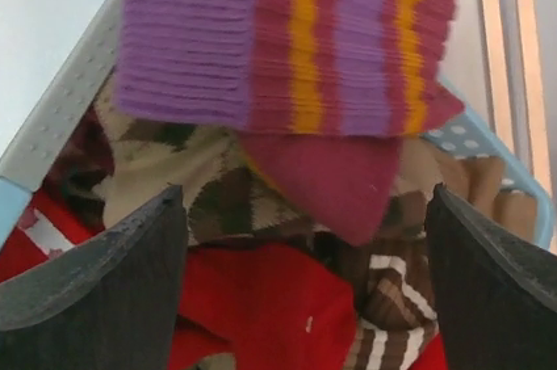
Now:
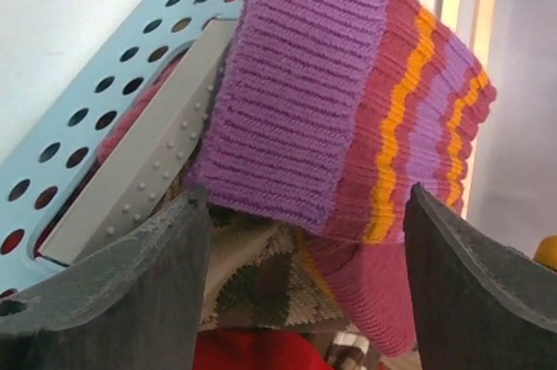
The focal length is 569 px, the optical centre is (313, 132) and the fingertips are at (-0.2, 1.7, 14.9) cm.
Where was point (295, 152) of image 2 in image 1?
[199, 57]
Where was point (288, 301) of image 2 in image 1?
[252, 208]
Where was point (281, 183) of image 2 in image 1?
[194, 87]
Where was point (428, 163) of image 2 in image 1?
[368, 57]
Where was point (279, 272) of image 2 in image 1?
[241, 184]
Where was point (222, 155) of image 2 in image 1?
[133, 70]
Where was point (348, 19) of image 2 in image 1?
out of view
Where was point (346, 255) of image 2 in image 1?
[280, 146]
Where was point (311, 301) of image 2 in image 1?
[273, 204]
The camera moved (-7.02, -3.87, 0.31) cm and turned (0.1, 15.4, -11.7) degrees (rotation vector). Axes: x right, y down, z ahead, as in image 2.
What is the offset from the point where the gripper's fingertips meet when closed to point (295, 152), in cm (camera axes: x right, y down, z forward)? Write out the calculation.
Same point in image 1: (199, 57)
Lens distortion: small
With the camera's turn undone = (199, 57) rotated by (-0.1, -15.4, 11.7) degrees = (48, 11)
Parallax in x = 48 - 295 = -247 px
Pixels from centre = 48 - 313 = -265 px
Depth = (focal length × move right - pixels from centre × move ahead) / parallax = (569 × (-7.02) - (-265) × 0.31) / (-247) = (-3994.38 - (-82.15)) / (-247) = -3912.23 / (-247) = 15.8 cm
Right of the camera = (x - centre x) × depth / focal length = (295 - 313) × 15.8 / 569 = -0.5 cm
Down from the camera = (y - centre y) × depth / focal length = (152 - 132) × 15.8 / 569 = 0.6 cm
From the fingertips = (right, down, depth) - fingertips = (-0.5, 0.6, 15.8) - (-0.2, 1.7, 14.9) = (-0.3, -1.1, 0.9) cm
Between the fingers? maybe
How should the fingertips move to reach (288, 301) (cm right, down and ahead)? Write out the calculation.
Same point in image 1: (252, 208)
Lens distortion: small
With the camera's turn undone = (252, 208) rotated by (-0.1, -15.4, 11.7) degrees = (74, 183)
Parallax in x = 74 - 288 = -214 px
Pixels from centre = 74 - 313 = -239 px
Depth = (focal length × move right - pixels from centre × move ahead) / parallax = (569 × (-7.02) - (-239) × 0.31) / (-214) = (-3994.38 - (-74.09)) / (-214) = -3920.29 / (-214) = 18.3 cm
Right of the camera = (x - centre x) × depth / focal length = (288 - 313) × 18.3 / 569 = -0.8 cm
Down from the camera = (y - centre y) × depth / focal length = (301 - 132) × 18.3 / 569 = 5.4 cm
From the fingertips = (right, down, depth) - fingertips = (-0.8, 5.4, 18.3) - (-0.2, 1.7, 14.9) = (-0.6, 3.7, 3.4) cm
Between the fingers? no
